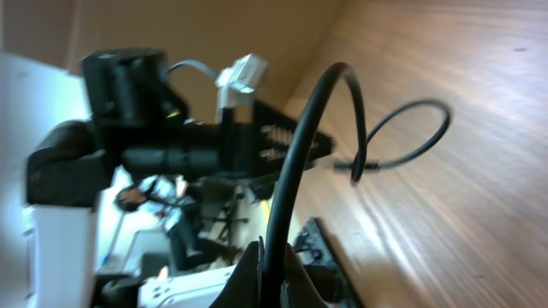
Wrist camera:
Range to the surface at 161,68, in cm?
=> Approximately 24.6 cm.
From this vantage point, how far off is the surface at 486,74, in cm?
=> About 39.9 cm.
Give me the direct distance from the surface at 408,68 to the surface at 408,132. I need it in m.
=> Just about 0.129 m.
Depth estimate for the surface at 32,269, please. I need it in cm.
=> Looks like 27.9 cm.
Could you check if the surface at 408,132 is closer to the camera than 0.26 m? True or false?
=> False.
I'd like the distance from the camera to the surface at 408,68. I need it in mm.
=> The depth is 520 mm.
